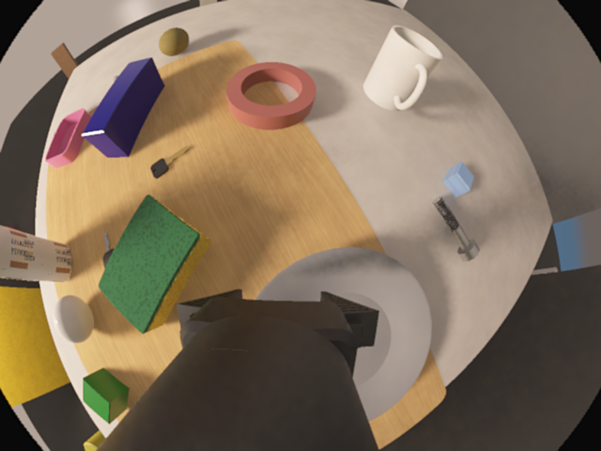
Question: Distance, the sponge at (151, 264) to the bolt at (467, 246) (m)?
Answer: around 0.35 meters

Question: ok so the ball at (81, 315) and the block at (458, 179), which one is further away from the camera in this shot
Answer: the block

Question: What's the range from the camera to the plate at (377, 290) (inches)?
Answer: around 8 inches

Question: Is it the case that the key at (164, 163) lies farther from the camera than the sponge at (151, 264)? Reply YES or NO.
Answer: YES

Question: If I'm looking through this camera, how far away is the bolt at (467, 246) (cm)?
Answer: around 21 centimeters

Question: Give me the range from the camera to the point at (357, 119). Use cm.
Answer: around 25 centimeters

